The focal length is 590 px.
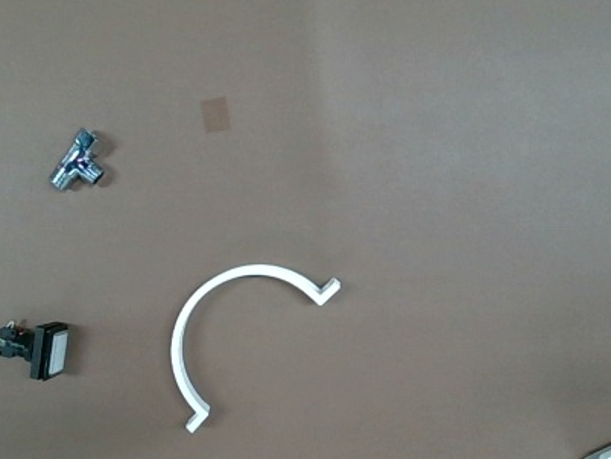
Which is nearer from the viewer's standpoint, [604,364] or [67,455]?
[67,455]

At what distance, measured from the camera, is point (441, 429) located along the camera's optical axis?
1.876 ft

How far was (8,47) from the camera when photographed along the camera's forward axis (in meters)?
0.535

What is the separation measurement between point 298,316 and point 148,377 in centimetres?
15.6

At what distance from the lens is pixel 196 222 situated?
0.550m

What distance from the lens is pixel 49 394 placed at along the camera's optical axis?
0.541 metres

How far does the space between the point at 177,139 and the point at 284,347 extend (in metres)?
0.220

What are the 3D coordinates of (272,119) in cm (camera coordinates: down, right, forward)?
(-10.1, -3.1, 55.4)

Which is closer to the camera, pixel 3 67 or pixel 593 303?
pixel 3 67

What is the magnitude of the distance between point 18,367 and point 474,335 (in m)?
0.441

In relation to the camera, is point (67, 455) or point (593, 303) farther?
point (593, 303)

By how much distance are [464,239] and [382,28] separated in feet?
0.685

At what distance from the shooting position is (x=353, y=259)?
562 millimetres

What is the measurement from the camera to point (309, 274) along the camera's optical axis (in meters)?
0.559

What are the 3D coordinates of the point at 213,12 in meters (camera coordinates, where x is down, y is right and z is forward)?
(-0.195, -0.084, 0.548)

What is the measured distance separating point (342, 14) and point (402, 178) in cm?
15.8

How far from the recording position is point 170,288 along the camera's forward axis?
0.549m

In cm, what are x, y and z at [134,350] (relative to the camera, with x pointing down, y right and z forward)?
(11.5, -16.4, 54.7)

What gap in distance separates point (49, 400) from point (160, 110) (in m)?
0.297

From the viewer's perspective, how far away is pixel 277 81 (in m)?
0.554

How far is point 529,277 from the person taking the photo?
0.576 metres
